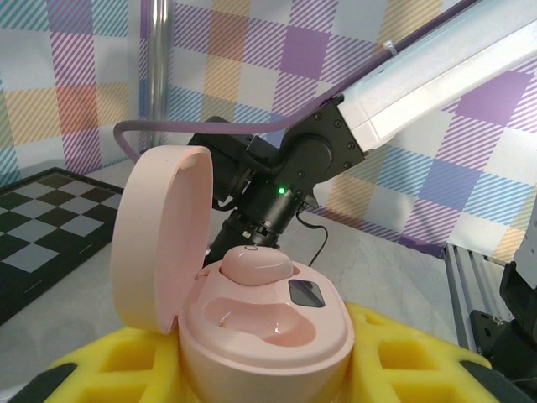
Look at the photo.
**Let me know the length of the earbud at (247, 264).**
2.0 cm

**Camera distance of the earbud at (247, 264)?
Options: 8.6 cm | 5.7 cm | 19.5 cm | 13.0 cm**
8.6 cm

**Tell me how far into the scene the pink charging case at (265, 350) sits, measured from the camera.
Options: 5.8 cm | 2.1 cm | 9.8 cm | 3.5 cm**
5.8 cm

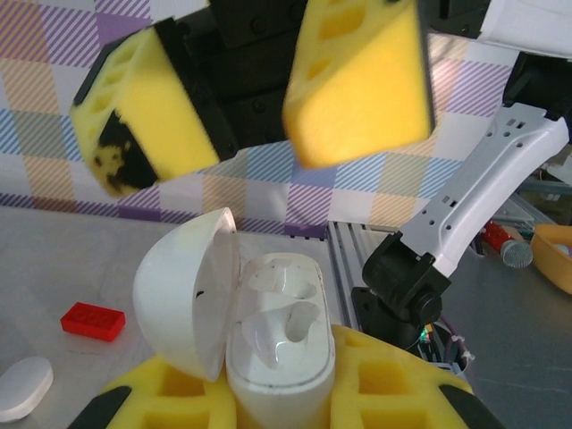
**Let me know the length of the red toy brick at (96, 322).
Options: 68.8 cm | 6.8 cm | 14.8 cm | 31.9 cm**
6.8 cm

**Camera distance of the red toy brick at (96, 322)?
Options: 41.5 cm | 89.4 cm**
41.5 cm

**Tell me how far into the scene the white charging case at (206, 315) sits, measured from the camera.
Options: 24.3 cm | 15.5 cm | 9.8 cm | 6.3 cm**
6.3 cm

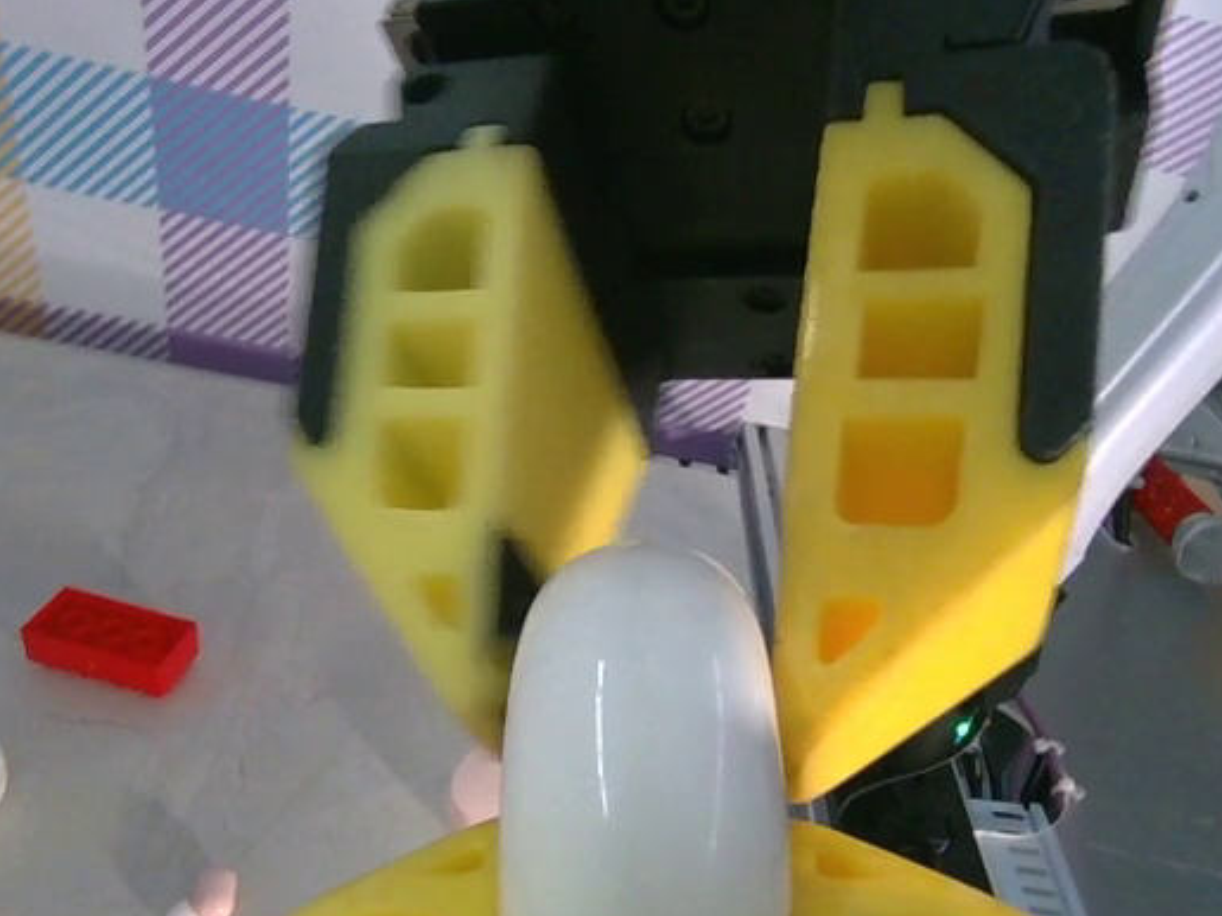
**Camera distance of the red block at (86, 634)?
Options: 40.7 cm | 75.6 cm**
40.7 cm

